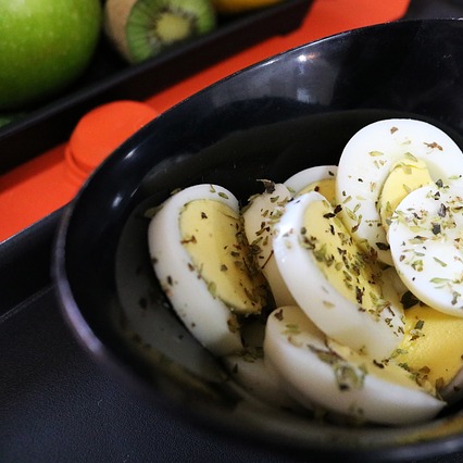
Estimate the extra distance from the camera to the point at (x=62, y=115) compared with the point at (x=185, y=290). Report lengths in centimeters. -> 10.7
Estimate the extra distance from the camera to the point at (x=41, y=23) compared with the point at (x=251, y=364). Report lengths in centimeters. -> 10.0
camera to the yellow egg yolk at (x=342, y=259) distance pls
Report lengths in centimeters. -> 26.7
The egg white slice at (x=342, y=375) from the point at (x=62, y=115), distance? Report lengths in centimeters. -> 17.9
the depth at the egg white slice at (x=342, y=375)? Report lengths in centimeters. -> 23.7
